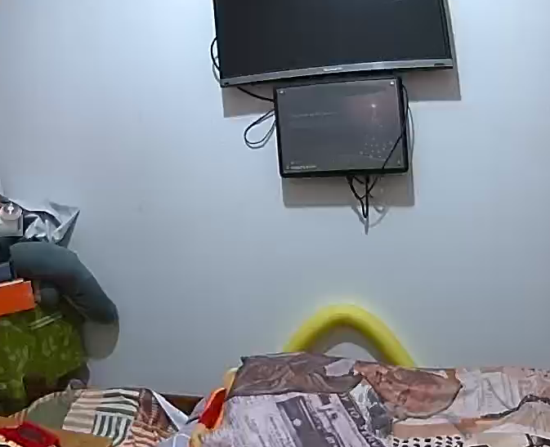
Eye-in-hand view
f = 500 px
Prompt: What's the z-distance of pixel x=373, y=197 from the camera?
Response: 146.0 cm

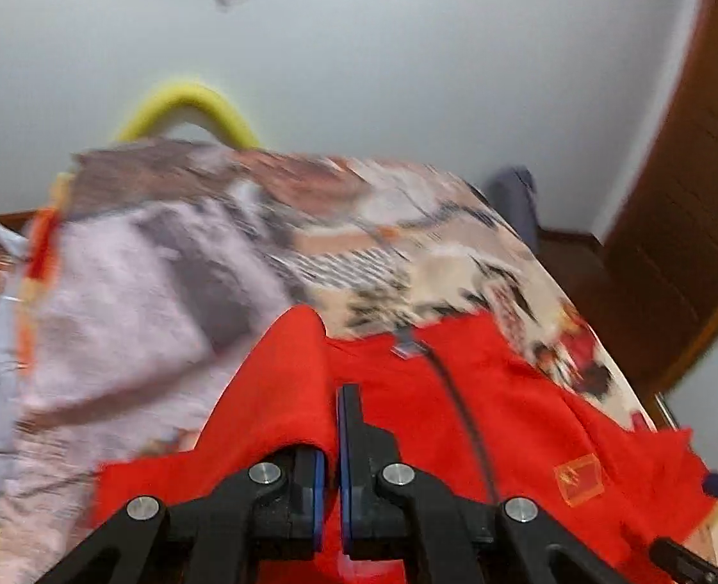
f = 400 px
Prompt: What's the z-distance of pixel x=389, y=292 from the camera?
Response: 42.0 cm

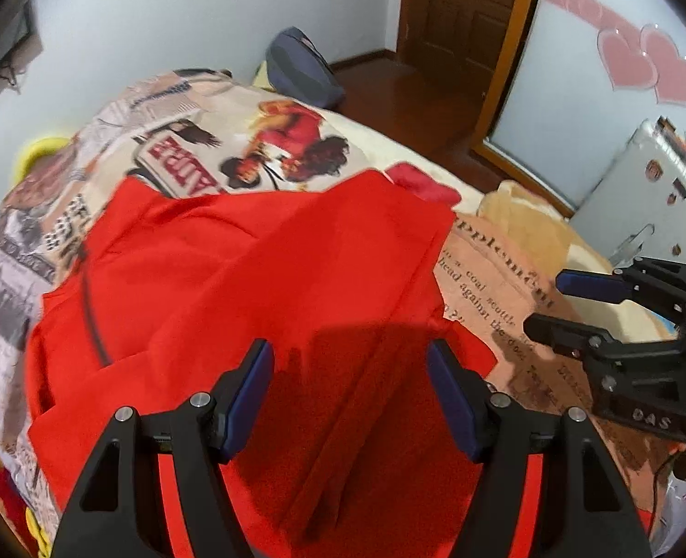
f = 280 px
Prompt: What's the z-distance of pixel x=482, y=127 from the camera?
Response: 87.1 cm

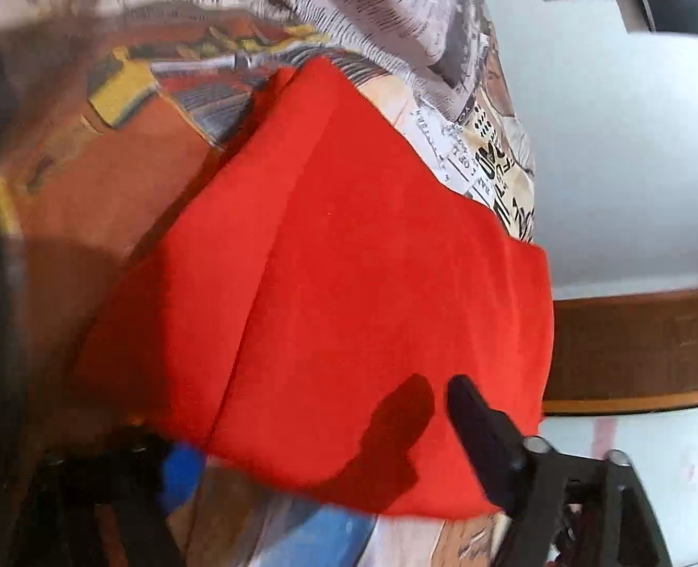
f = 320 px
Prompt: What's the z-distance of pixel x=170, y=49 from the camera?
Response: 11.9 cm

